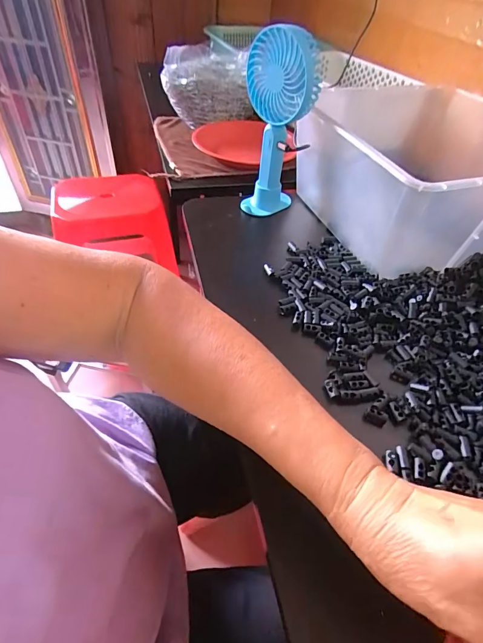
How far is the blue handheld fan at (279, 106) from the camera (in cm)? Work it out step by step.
Edge pixels: (284, 23), (275, 213)
Real size ~ 26.3 cm
Size in the image = sqrt((284 - 275)**2 + (213 - 23)**2) = 190 px
Focal length ~ 370 px
Depth = focal length * real size / size in the image = 370 * 26.3 / 190 = 51.2 cm
